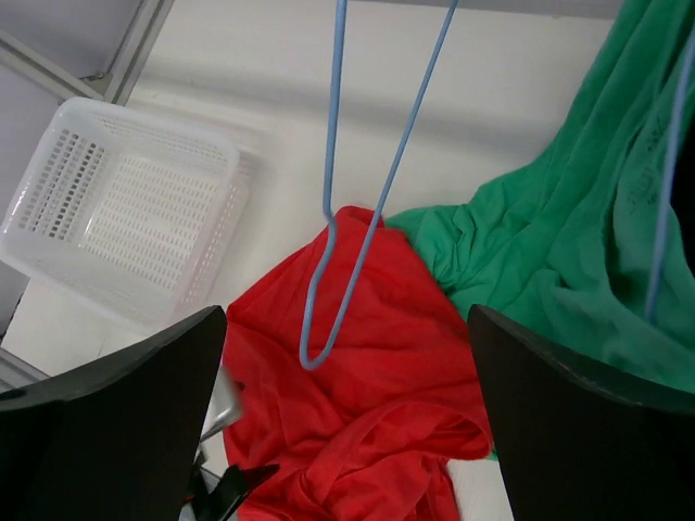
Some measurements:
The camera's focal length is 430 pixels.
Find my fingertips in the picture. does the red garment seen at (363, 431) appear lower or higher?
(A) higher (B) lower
(B) lower
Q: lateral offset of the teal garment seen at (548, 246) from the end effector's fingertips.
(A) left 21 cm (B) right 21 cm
(B) right 21 cm
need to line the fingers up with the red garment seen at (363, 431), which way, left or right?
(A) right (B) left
(A) right
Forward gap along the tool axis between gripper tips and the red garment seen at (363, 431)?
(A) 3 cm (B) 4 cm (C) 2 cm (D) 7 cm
(D) 7 cm
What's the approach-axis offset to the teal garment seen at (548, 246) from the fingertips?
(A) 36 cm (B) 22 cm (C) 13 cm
(B) 22 cm
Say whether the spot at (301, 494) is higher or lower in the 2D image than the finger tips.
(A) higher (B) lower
(B) lower
